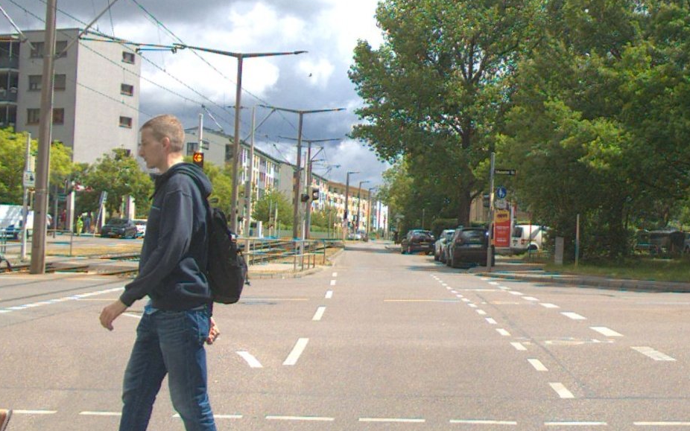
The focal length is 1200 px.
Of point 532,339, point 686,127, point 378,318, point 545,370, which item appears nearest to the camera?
point 545,370

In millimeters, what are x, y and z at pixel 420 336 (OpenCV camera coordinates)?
(1002, 1514, 15854)

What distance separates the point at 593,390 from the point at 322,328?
6573 mm

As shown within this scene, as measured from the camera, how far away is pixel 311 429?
28.6 ft

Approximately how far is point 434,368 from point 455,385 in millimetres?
1330

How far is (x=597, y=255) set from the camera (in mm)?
46893

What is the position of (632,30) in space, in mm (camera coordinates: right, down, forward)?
(11320, -6990, 46546)

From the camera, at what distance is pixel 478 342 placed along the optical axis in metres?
15.3

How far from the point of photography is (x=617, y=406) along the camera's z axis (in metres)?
9.66

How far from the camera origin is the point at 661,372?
12006 millimetres

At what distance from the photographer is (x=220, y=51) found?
202 ft

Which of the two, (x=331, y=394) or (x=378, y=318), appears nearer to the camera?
(x=331, y=394)

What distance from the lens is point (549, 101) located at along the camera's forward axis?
5089cm

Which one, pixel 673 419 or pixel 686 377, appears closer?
pixel 673 419

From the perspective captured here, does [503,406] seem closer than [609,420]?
No

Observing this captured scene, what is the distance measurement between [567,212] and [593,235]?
157 cm

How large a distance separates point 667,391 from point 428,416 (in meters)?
2.46

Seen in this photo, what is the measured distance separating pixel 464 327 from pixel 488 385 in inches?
250

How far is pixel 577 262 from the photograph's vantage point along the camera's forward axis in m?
45.1

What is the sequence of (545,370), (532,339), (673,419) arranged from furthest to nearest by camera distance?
(532,339), (545,370), (673,419)

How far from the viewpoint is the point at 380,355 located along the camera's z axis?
44.0 ft

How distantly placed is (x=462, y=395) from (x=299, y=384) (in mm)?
1587

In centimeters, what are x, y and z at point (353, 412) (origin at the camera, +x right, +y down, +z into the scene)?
(7, 147, 949)
